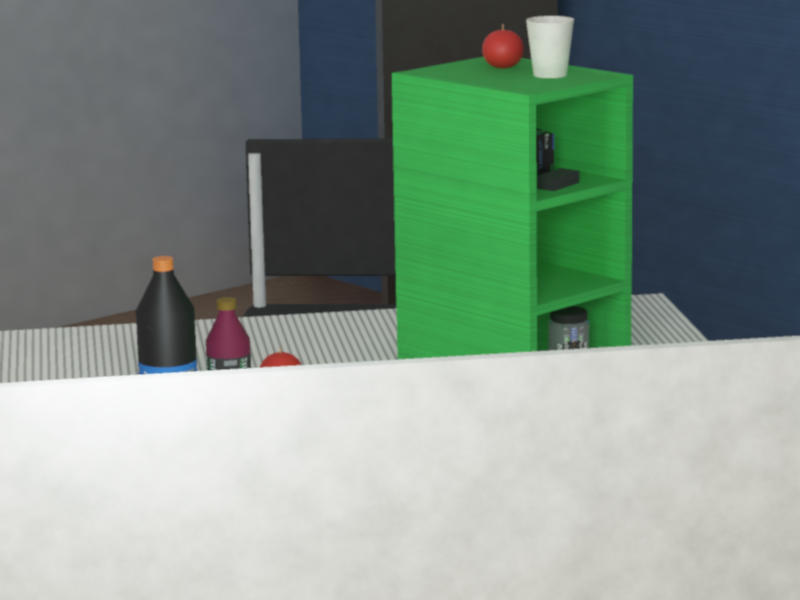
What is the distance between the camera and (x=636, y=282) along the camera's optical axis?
6650 mm

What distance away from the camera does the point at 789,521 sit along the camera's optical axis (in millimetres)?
3385

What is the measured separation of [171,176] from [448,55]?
1156 millimetres

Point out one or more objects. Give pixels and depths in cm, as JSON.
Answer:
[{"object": "cup", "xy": [550, 45], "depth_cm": 383.6}]

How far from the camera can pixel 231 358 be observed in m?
3.764

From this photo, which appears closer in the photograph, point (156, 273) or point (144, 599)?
point (144, 599)

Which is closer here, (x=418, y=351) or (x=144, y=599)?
(x=144, y=599)

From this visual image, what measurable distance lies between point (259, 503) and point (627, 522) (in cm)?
50.9

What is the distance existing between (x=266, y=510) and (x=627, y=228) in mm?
940

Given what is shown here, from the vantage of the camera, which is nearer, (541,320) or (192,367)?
(192,367)

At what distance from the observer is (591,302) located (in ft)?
13.153

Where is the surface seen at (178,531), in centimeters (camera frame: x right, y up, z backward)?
(-29.6, -31.0, -326.0)

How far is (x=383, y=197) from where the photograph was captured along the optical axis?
218.58 inches

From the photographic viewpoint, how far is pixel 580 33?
6.635m

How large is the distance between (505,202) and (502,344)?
232mm

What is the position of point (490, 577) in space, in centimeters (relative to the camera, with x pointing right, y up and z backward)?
(12.4, -38.1, -334.2)

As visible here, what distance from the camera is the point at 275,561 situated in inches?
129.57

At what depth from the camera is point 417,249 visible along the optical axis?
13.004 feet
